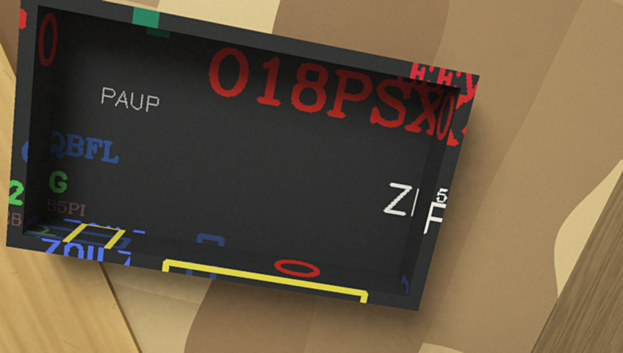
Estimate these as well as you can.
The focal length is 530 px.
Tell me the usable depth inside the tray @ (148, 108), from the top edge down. roughly 0.6 inches
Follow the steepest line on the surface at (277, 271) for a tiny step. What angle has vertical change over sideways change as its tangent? roughly 89 degrees
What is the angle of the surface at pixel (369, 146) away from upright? roughly 90 degrees
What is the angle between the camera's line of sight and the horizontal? roughly 76 degrees
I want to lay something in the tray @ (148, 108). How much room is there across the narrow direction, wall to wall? roughly 2.6 inches
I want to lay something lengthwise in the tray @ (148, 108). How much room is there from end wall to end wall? roughly 4.7 inches
